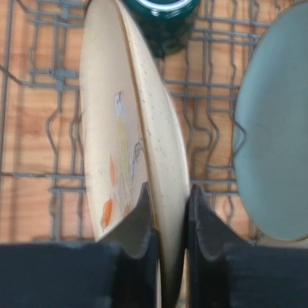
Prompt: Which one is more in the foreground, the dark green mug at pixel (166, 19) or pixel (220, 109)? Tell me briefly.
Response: The dark green mug at pixel (166, 19), by the look of it.

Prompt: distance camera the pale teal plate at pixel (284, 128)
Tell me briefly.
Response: Its depth is about 24.5 cm.

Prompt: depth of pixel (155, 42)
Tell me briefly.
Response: I'd say 30.0 cm.

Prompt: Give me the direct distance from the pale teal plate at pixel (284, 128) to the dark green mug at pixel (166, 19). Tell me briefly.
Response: It's about 14.9 cm.

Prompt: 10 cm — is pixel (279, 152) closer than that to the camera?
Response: No.

